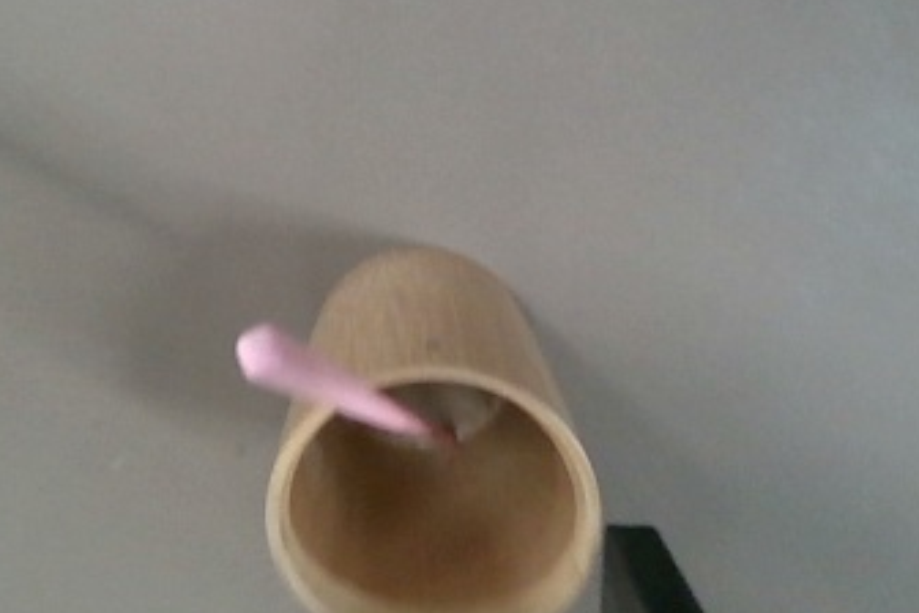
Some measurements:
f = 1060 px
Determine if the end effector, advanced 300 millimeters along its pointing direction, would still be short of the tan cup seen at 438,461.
no
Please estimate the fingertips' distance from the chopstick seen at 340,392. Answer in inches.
3.5 inches
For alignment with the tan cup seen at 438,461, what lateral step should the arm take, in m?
right by 0.035 meters
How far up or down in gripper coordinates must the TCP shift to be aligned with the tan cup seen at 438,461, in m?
down by 0.067 meters
